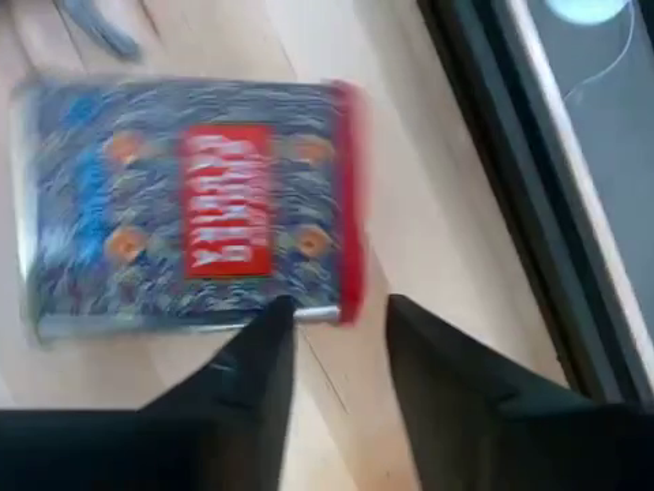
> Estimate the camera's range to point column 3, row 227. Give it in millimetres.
142 millimetres
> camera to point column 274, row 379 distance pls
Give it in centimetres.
7.2 centimetres
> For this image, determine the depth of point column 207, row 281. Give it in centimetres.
10.4 centimetres
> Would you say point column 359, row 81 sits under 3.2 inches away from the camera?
no
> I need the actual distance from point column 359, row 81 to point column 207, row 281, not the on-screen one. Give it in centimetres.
10.4 centimetres
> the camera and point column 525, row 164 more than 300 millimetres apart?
no
